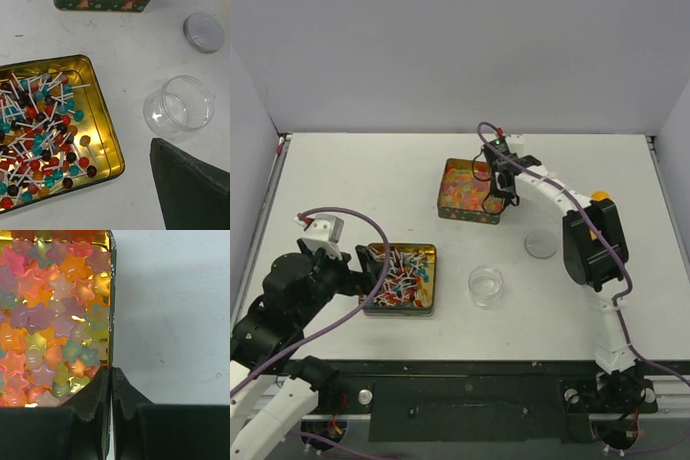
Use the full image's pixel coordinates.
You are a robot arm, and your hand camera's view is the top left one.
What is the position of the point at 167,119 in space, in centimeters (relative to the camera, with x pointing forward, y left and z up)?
(42.3, -7.6, -0.6)

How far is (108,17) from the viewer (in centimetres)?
48.0

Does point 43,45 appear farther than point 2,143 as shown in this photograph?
Yes

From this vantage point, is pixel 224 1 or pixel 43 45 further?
pixel 224 1

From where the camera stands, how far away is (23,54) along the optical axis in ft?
1.307

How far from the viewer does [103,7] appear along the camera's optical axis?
47.0 cm

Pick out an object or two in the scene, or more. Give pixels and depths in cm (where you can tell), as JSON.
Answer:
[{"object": "clear jar", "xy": [178, 105]}, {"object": "round lid", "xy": [203, 32], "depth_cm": 53.9}]

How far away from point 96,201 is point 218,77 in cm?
32.1

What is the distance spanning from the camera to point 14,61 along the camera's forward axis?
1.277 ft

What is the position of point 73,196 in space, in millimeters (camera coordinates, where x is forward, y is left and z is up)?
(364, 56, -108)

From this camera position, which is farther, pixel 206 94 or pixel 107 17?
pixel 107 17

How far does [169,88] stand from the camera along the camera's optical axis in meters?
0.475

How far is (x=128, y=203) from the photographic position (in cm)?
39.1

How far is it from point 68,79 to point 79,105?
4.4cm

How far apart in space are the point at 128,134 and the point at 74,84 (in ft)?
0.367

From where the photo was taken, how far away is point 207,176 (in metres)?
0.093

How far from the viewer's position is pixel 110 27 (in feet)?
1.555

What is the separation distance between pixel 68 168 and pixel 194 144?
0.711 feet
